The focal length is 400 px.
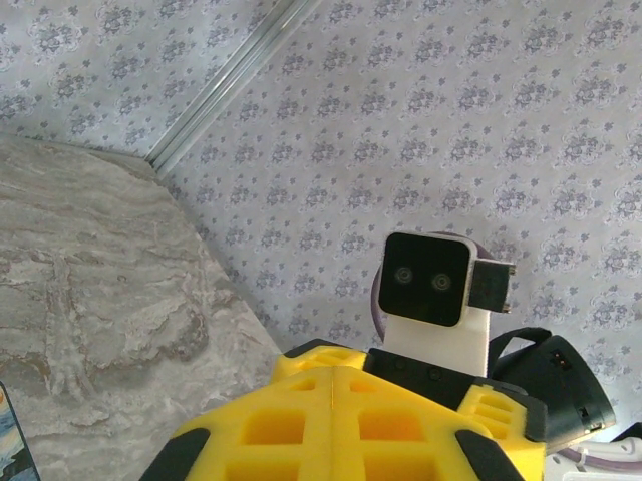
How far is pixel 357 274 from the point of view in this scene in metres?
0.76

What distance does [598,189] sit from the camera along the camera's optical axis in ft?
2.01

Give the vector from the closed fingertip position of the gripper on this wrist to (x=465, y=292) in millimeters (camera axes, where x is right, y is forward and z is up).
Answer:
(63, 87, 12)

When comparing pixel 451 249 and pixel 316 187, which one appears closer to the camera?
pixel 451 249

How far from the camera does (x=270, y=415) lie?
7.0 centimetres

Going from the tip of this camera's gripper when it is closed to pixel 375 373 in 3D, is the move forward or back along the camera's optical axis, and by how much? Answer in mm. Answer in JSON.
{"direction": "forward", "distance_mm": 93}

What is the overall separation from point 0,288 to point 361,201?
546 millimetres

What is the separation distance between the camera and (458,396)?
0.551ft

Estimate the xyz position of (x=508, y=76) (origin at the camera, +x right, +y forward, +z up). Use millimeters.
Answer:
(303, 648, 274)

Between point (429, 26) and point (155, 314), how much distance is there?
658mm

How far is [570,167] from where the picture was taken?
2.051 ft

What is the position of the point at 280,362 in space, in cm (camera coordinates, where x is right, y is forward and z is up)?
(-1.7, 14.6, -4.5)

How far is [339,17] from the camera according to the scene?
2.430ft

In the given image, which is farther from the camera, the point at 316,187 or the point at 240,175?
the point at 240,175

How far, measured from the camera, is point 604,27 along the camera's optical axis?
1.966 ft

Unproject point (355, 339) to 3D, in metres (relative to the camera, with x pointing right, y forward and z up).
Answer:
(0.058, 0.764, -0.190)

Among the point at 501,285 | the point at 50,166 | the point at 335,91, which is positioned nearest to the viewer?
the point at 501,285

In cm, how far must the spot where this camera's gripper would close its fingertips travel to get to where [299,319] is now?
72.3

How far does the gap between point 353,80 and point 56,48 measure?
47.3 cm

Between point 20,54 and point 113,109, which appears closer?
point 20,54

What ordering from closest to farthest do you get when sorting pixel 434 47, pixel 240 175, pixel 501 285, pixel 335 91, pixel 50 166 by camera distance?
pixel 501 285 < pixel 50 166 < pixel 434 47 < pixel 335 91 < pixel 240 175

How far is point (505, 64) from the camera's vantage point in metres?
0.65

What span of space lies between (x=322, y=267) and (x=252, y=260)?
159 mm

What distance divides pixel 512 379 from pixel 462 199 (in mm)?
492

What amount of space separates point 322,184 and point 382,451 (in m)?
0.73

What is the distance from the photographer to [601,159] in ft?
2.00

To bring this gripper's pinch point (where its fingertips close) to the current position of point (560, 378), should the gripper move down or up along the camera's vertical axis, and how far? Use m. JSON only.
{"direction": "down", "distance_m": 0.044}
